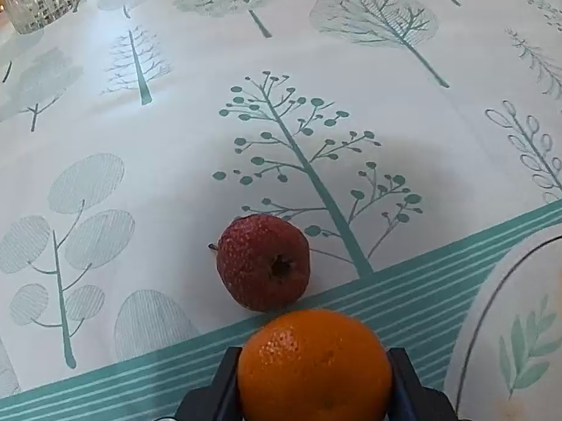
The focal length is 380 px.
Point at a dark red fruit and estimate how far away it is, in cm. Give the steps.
Pixel: (263, 253)
Edge pixels: (263, 213), (263, 311)
Span in pixels = 311 - 213 = 98 px
True span: about 3.2 cm
Distance from the camera = focal length * true span / span in pixels = 380 * 3.2 / 98 = 12.4 cm
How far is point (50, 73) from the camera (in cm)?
19.0
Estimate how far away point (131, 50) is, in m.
0.20
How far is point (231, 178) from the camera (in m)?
0.16
